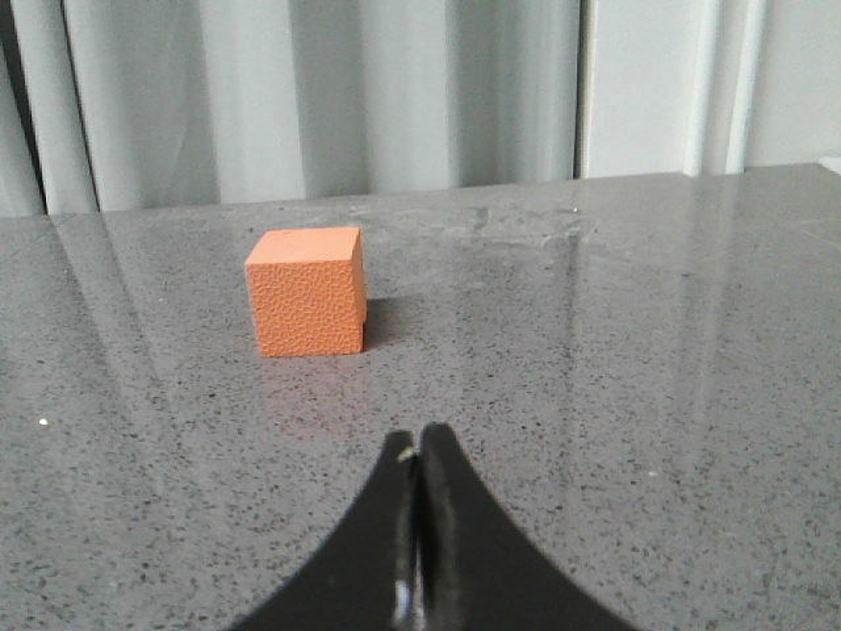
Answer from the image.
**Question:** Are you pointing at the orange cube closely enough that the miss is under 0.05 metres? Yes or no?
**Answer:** no

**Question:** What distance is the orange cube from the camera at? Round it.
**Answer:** The depth is 0.36 metres.

